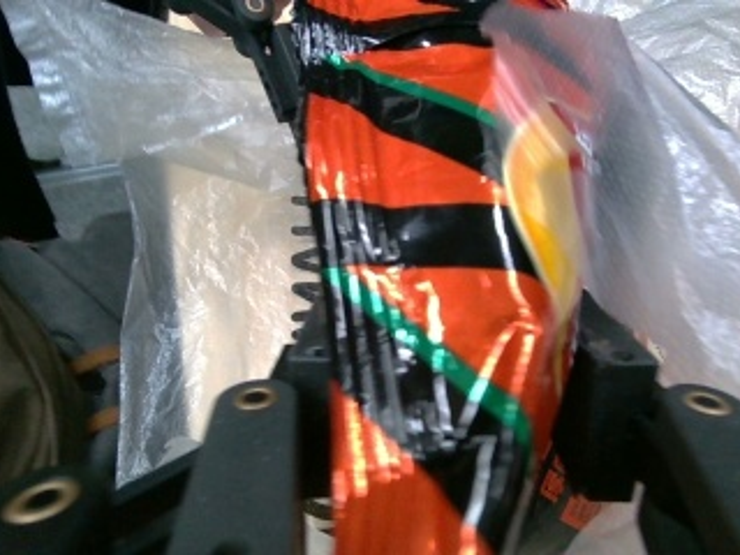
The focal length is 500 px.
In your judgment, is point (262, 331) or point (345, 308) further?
point (262, 331)

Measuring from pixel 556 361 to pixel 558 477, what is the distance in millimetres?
24

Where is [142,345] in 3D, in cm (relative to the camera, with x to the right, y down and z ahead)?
(-11.5, 3.5, 26.1)

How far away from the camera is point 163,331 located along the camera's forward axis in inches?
10.32

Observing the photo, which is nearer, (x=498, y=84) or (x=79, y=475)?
(x=79, y=475)

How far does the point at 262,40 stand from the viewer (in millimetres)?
153

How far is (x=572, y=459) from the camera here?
3.21 inches

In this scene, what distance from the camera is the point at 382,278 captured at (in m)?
0.078

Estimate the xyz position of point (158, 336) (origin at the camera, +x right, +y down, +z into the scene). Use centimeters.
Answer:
(-10.7, 3.0, 26.2)

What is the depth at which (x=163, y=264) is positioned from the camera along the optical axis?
0.938ft

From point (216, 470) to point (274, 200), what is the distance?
26.3cm

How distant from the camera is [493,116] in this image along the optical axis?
84 mm

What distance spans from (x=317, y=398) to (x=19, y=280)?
38.7cm

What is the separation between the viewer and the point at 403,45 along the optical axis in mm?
93

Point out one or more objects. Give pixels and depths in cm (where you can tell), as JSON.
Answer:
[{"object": "plastic bag", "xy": [720, 253]}, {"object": "snack packet", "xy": [419, 253], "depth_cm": 7.8}]

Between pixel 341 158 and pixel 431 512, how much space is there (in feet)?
0.187

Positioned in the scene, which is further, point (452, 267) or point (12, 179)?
point (12, 179)

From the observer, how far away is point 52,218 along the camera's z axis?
0.553 m
